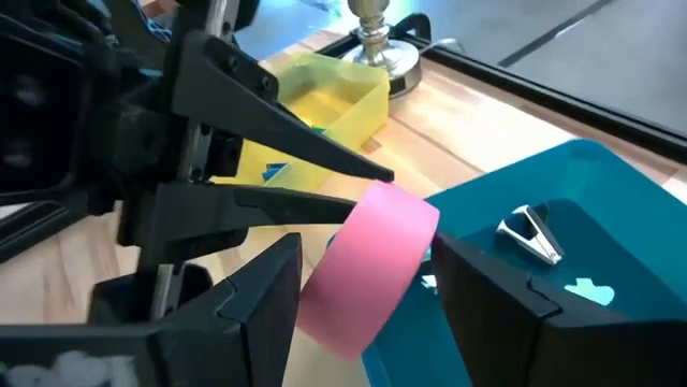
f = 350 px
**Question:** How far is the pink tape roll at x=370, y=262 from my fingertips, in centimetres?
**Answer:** About 0.8 centimetres

